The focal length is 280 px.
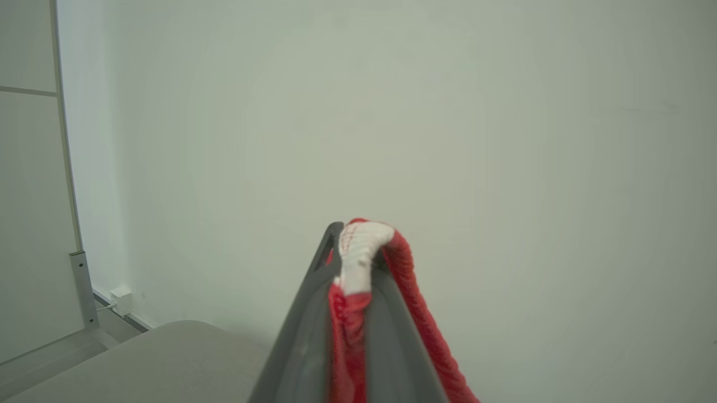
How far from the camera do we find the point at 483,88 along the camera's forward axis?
437 millimetres

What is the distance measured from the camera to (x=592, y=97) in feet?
1.23

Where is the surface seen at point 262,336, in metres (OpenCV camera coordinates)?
(-0.259, 0.309, 0.742)

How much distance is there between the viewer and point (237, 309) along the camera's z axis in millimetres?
775

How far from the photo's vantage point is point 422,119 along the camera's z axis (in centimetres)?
48.6

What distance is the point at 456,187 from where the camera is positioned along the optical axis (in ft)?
1.57

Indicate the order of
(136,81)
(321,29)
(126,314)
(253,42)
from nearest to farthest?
(321,29) → (253,42) → (136,81) → (126,314)

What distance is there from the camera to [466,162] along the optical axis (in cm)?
46.4

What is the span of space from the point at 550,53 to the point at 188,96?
83.4 cm

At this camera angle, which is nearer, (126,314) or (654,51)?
(654,51)

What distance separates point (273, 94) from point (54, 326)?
106.2cm

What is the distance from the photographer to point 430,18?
45.4 centimetres

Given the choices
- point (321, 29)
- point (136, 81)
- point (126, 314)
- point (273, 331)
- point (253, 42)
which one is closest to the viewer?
point (321, 29)

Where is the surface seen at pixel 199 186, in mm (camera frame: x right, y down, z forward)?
(-452, -105, 781)

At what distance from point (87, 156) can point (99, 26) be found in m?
0.47

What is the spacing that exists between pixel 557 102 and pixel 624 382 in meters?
0.44

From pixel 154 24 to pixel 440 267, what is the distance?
3.386 feet

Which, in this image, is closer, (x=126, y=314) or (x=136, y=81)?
(x=136, y=81)

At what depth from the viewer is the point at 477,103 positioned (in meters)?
0.44

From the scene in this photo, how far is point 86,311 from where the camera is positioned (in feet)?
3.00

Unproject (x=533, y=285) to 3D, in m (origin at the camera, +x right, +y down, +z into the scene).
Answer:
(0.288, 0.102, 0.442)

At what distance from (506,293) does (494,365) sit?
0.14 meters

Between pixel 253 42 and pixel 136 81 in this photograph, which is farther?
pixel 136 81
